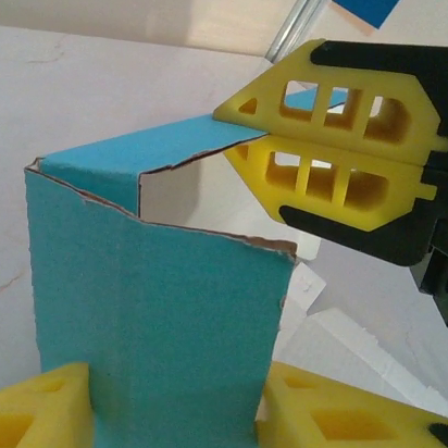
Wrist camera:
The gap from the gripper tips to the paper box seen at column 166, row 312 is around 2.7 cm.
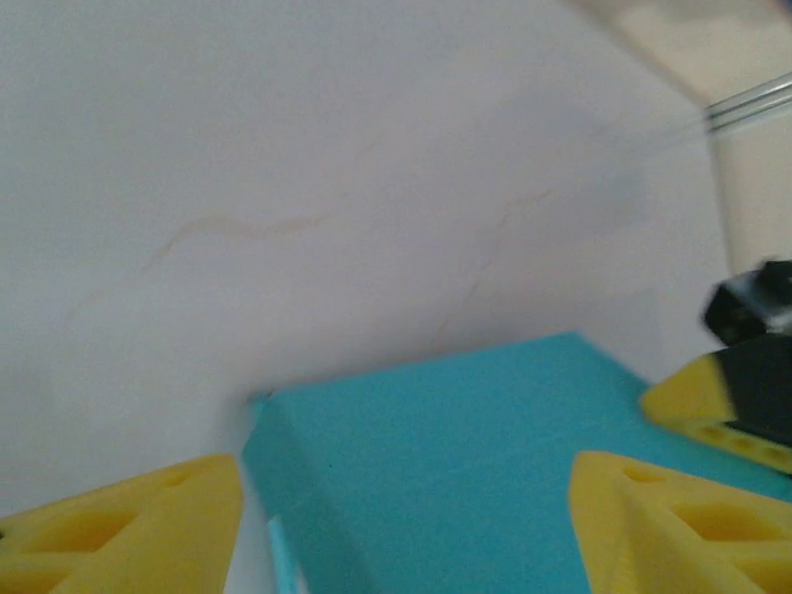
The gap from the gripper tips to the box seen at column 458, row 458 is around 10.0 cm.
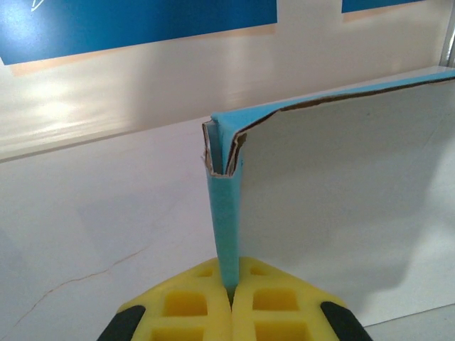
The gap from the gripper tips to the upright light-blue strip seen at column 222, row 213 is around 4.1 cm.
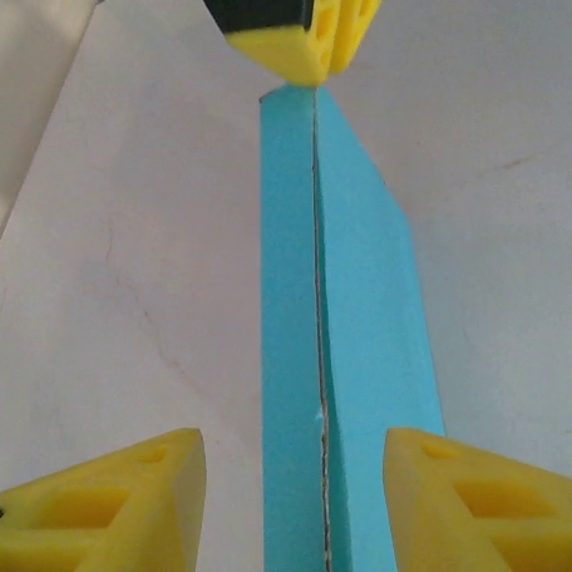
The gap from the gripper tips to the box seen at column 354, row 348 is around 7.8 cm.
